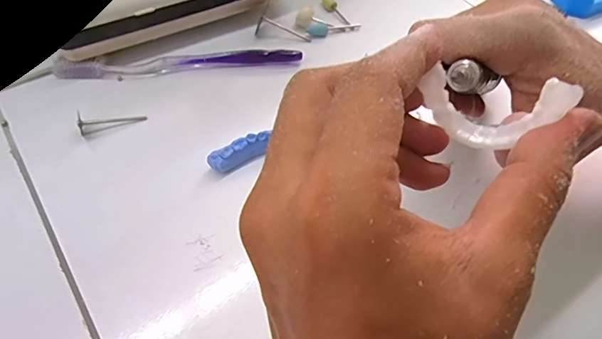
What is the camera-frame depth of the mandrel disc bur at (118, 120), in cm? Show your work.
Edges: (76, 113), (147, 119)
Real span across the line of sight ~ 5.0 cm
Apparent span = sqrt((147 - 76)**2 + (119 - 113)**2) = 71 px
Focal length ~ 430 px
Depth = focal length * real span / apparent span = 430 * 5.0 / 71 = 30.3 cm
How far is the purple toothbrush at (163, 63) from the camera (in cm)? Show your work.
Edges: (53, 70), (301, 60)
Real span across the line of sight ~ 19.5 cm
Apparent span = sqrt((301 - 53)**2 + (70 - 60)**2) = 248 px
Depth = focal length * real span / apparent span = 430 * 19.5 / 248 = 33.8 cm
